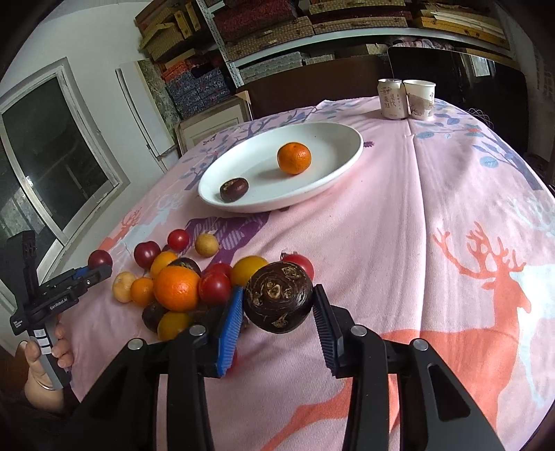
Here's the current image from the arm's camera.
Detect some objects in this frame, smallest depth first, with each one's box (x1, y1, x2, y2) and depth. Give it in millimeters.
yellow round fruit: [157, 312, 190, 341], 145 mm
red tomato: [198, 272, 232, 307], 151 mm
yellow round fruit: [231, 255, 268, 287], 160 mm
red tomato: [281, 253, 315, 281], 160 mm
red tomato: [204, 262, 232, 280], 185 mm
yellow round fruit: [112, 272, 136, 303], 208 mm
yellow round fruit: [150, 251, 178, 279], 216 mm
yellow round fruit: [195, 233, 219, 257], 226 mm
red tomato: [167, 229, 190, 253], 254 mm
white paper cup: [403, 80, 436, 120], 282 mm
white plate: [198, 122, 363, 213], 313 mm
white paper cup: [378, 79, 409, 119], 320 mm

